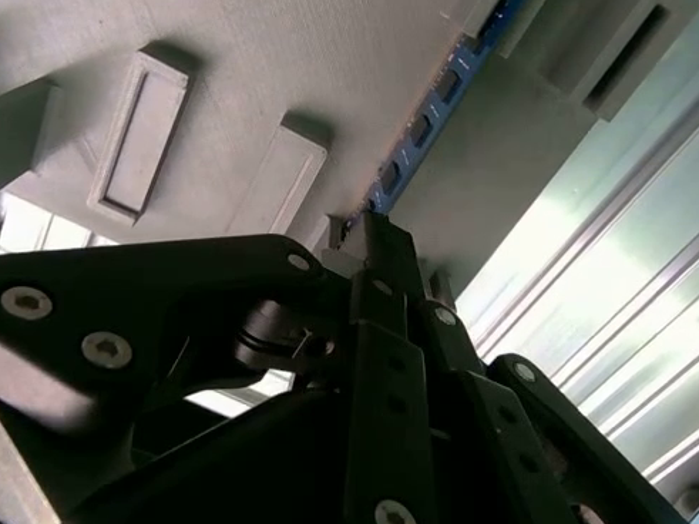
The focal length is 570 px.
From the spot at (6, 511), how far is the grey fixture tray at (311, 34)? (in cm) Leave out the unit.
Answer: 14.8
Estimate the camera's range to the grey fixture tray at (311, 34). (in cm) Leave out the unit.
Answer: 17.3
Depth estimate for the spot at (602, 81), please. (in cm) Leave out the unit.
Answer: 16.0
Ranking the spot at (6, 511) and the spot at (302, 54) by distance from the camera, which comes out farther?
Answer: spot at (302, 54)
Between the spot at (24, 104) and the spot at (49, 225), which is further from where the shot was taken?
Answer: spot at (49, 225)
